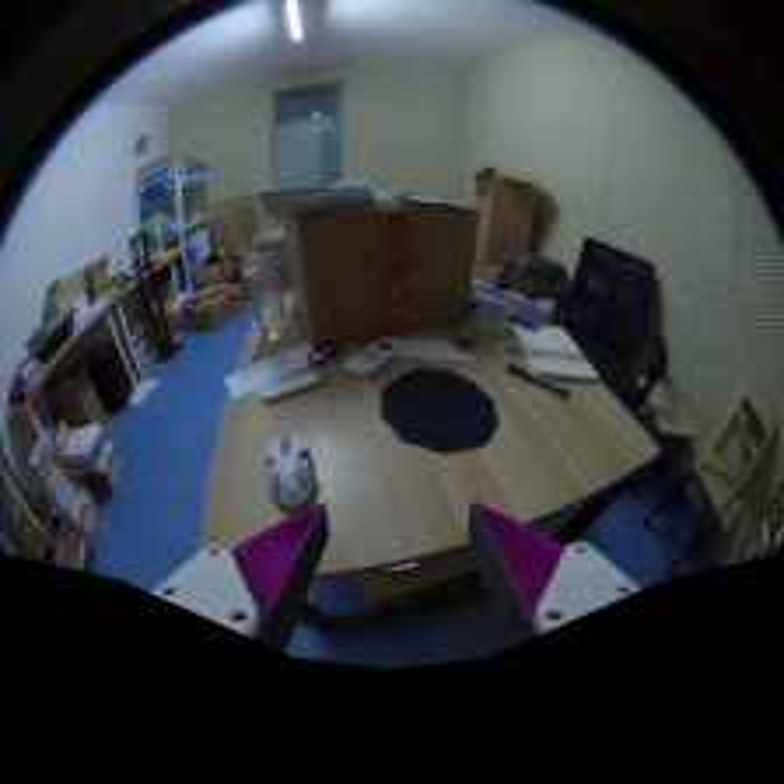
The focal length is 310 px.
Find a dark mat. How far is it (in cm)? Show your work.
Location: (442, 411)
Edge pixels: (383, 411), (495, 411)
Size in pixels = 495 - 383 = 112 px
Actual size ~ 19.7 cm
Depth = focal length * actual size / size in pixels = 310 * 19.7 / 112 = 54.5 cm
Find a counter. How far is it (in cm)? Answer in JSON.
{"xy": [404, 474], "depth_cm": 41.8}
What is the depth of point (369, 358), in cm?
62.5
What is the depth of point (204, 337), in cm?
234.7
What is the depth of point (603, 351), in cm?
126.5
